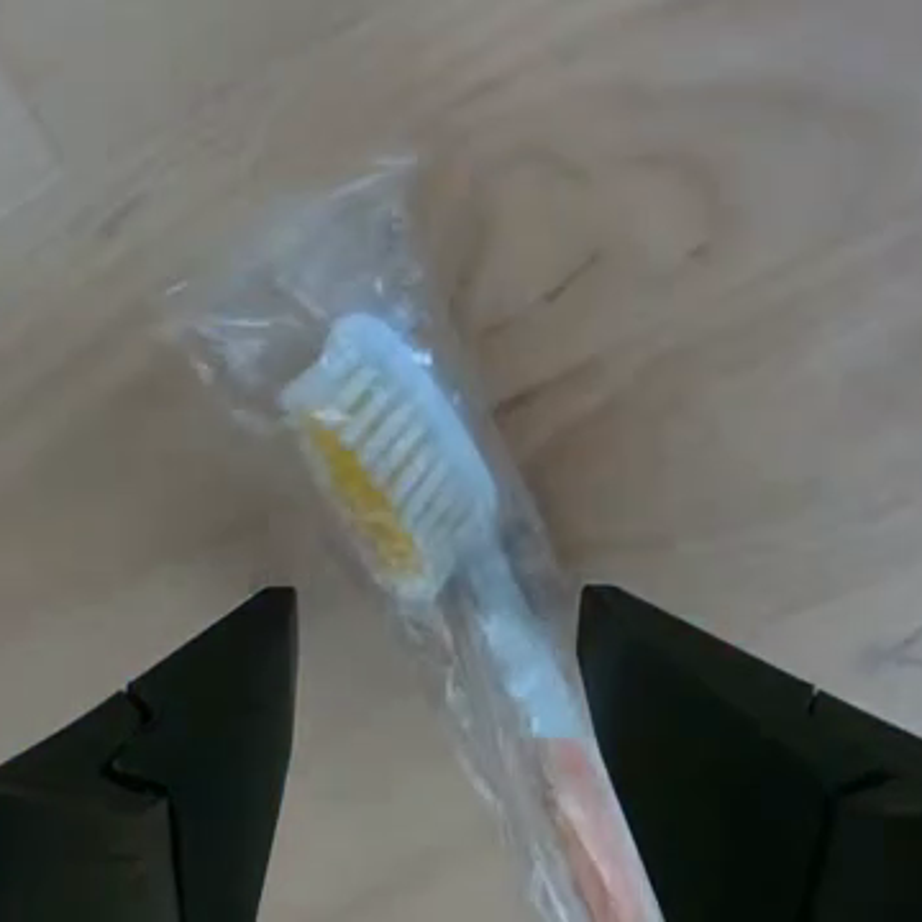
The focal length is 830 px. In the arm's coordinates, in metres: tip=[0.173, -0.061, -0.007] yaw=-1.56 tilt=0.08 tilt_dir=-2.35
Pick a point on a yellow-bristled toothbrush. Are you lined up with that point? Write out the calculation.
Yellow-bristled toothbrush: pixel (393, 457)
Going straight down, the gripper lands at: (432, 608)
Gap right in the picture ≈ -0.006 m
Gap up in the picture ≈ 0.022 m
Picture right, in the arm's axes = (cos(yaw), sin(yaw)) = (cos(-1.56), sin(-1.56)) = (0.011, -1.000)
Picture up, in the arm's axes = (-sin(yaw), cos(yaw)) = (1.000, 0.011)
Move = gap right × picture right + gap up × picture up = -0.006 × (0.011, -1.000) + 0.022 × (1.000, 0.011) = (0.022, 0.006) m
Target = tip + move = (0.173, -0.061) + (0.022, 0.006) = (0.195, -0.055) m
Distance to move = √(0.022² + 0.006²) = 0.023 m
Lined up (within 0.02 m)? 0.023 ≥ 0.02, so no
